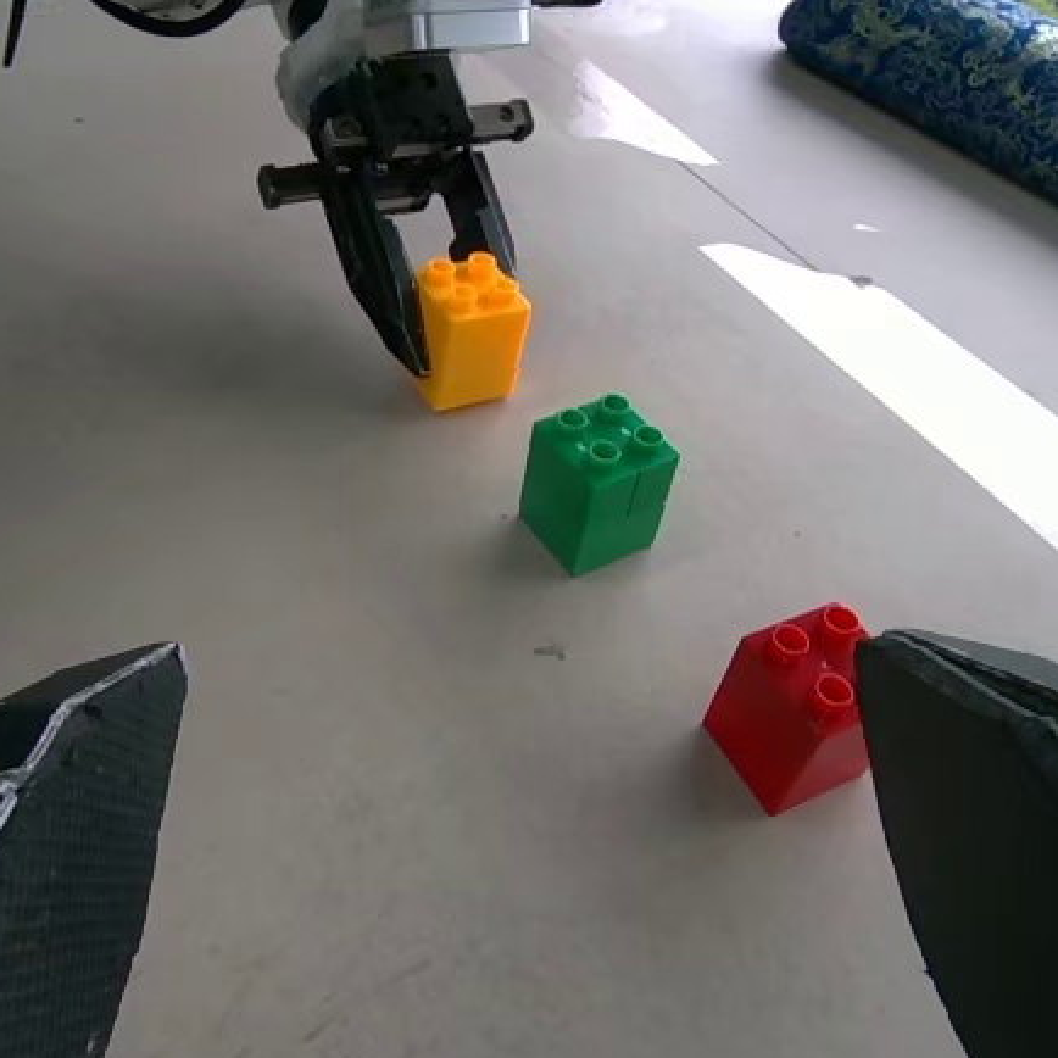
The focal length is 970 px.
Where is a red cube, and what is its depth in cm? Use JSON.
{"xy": [793, 705], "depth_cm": 21.8}
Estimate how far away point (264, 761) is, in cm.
23.5
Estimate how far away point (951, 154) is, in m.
0.53
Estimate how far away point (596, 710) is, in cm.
25.2
